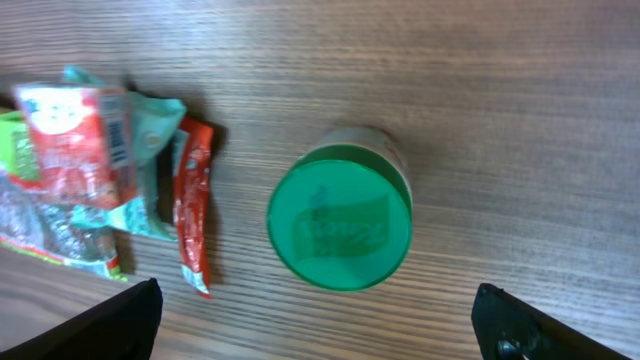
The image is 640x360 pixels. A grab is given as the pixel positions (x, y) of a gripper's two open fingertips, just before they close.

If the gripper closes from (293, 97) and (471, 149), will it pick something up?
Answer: No

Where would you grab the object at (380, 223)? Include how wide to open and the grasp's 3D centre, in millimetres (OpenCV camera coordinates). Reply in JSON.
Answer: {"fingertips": [[271, 171], [426, 234]], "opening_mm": 88, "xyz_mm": [16, 12, 172]}

